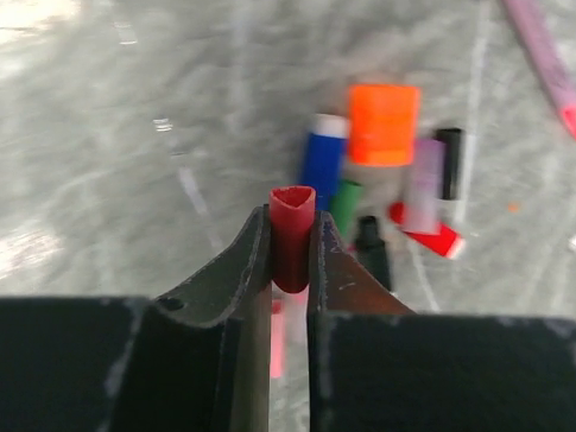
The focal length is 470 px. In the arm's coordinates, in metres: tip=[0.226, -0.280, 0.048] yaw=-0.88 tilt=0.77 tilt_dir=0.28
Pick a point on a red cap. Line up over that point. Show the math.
Red cap: at (291, 213)
Going straight down, the gripper lands at: (268, 193)
Gap right in the picture ≈ -0.009 m, after correcting for the viewing angle (in raw pixels, the point is right of the landing spot)
Gap up in the picture ≈ 0.009 m, after correcting for the viewing angle (in raw pixels, the point is below the landing spot)
Picture right, in the arm's axes = (cos(yaw), sin(yaw)) = (cos(-0.88), sin(-0.88)) = (0.637, -0.771)
Picture up, in the arm's axes = (-sin(yaw), cos(yaw)) = (0.771, 0.637)
Move = gap right × picture right + gap up × picture up = -0.009 × (0.637, -0.771) + 0.009 × (0.771, 0.637) = (0.001, 0.013) m
Goal = tip + move = (0.226, -0.280) + (0.001, 0.013) = (0.227, -0.267) m
Distance to move = √(0.001² + 0.013²) = 0.013 m
Lined up before the move (within 0.02 m)? 0.013 < 0.02, so yes
